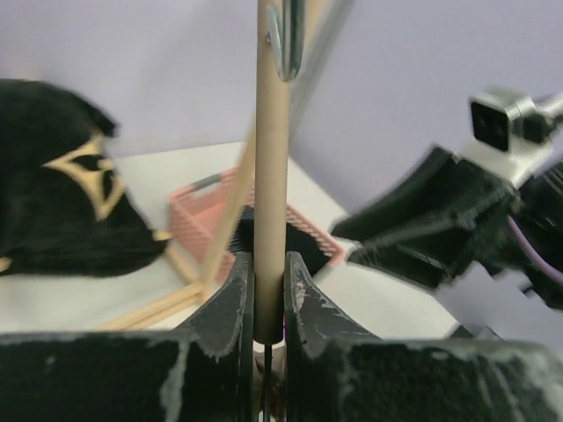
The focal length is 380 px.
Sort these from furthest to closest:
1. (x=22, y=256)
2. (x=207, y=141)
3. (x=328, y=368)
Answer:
(x=207, y=141) → (x=22, y=256) → (x=328, y=368)

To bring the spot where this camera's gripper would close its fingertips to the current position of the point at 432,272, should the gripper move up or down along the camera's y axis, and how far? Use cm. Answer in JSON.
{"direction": "down", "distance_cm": 2.9}

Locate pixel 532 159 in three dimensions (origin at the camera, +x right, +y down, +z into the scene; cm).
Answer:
(19.1, -3.9, 28.9)

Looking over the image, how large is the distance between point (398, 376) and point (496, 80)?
2.815 feet

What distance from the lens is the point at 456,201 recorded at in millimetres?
294

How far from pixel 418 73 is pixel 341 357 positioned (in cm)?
91.6

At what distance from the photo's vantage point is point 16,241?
49.5cm

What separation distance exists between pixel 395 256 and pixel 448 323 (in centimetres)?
63.4

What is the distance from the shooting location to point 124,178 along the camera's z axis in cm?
78.1

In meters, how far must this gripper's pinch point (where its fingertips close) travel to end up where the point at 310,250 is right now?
0.56

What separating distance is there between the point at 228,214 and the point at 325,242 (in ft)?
0.97

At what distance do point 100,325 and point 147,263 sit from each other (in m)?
0.12

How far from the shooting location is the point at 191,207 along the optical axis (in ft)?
2.43

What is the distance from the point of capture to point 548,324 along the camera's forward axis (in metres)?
0.77

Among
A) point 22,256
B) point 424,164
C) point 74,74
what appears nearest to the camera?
point 424,164

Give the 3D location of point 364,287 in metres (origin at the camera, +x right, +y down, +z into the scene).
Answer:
(0.175, 0.162, 0.802)

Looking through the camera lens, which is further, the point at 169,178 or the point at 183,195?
the point at 169,178

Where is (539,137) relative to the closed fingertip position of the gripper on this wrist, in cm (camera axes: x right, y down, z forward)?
(19.1, -7.2, 12.6)

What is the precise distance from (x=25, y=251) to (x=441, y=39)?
849 mm

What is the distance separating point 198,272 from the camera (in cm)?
67.1

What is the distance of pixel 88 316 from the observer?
0.54m

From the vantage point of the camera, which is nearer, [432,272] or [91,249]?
[432,272]

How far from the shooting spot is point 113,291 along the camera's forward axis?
0.59 m

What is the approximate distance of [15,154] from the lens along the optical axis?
1.560 ft

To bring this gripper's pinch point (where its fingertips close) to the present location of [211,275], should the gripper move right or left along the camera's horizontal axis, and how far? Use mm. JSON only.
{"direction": "left", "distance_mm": 105}

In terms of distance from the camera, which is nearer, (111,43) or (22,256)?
(22,256)

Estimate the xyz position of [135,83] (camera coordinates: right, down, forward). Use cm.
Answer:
(-29.5, -25.7, 76.3)
